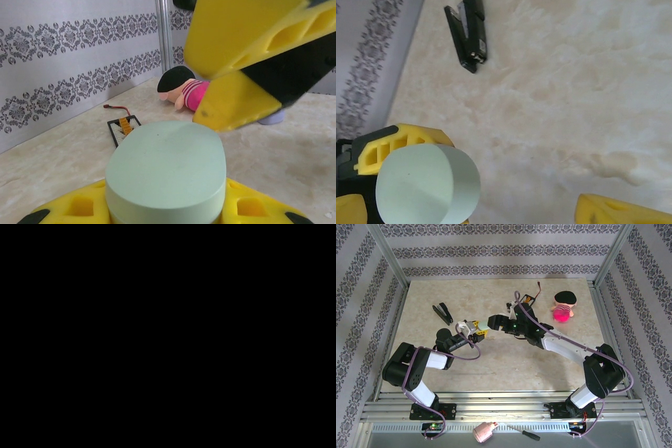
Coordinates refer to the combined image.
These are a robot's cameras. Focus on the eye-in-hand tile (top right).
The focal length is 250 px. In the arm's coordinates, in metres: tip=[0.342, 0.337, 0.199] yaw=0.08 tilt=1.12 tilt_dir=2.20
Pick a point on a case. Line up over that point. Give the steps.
Case: pixel (428, 187)
Where the gripper would land: (634, 214)
Error right in the image ≈ -0.023 m
Error up in the image ≈ 0.009 m
Image right, in the arm's axes = (cos(yaw), sin(yaw)) = (cos(0.08), sin(0.08)) = (0.997, 0.080)
Image up, in the arm's axes = (-sin(yaw), cos(yaw)) = (-0.080, 0.997)
Move = error right × image right + error up × image up = -0.023 × (0.997, 0.080) + 0.009 × (-0.080, 0.997) = (-0.024, 0.007) m
Goal = tip + move = (0.342, 0.337) + (-0.024, 0.007) = (0.318, 0.344) m
Length of the move = √((-0.024)² + 0.007²) = 0.025 m
Lined up before the move (within 0.02 m)? 0.025 ≥ 0.02, so no
